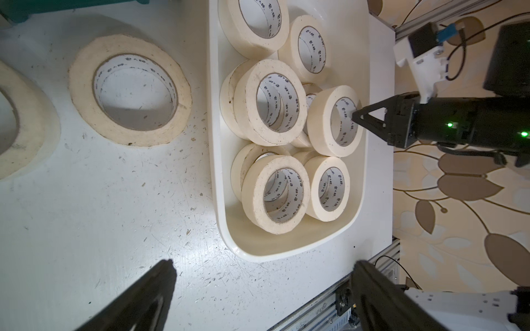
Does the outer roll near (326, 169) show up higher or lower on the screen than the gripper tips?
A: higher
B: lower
A
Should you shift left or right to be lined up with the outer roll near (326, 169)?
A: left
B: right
B
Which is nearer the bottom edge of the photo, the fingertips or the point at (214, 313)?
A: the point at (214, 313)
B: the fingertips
A
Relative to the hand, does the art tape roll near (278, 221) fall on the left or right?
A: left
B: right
B
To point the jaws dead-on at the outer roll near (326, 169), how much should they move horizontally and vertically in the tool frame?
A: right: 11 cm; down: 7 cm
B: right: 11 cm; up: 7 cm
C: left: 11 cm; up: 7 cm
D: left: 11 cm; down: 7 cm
A
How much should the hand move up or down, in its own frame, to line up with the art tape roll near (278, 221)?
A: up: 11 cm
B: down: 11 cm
B
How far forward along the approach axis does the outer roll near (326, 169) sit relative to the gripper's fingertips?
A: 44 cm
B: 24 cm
B
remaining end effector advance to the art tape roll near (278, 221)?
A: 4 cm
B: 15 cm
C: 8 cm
B
